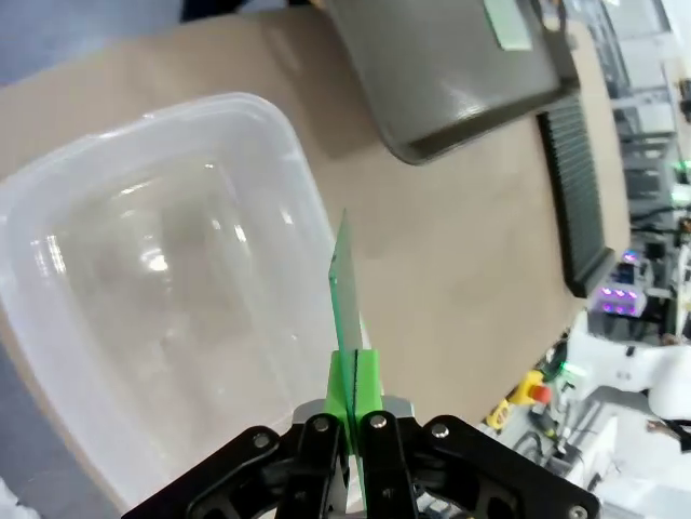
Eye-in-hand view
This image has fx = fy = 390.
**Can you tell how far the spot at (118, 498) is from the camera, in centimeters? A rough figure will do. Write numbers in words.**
Twenty-eight centimetres

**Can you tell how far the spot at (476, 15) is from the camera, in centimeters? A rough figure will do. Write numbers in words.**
Forty-one centimetres

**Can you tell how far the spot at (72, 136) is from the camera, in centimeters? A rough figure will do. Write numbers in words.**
Twenty-four centimetres

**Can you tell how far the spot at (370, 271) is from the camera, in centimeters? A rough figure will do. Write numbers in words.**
Forty-one centimetres

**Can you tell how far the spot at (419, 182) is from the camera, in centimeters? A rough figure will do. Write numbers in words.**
Forty-four centimetres

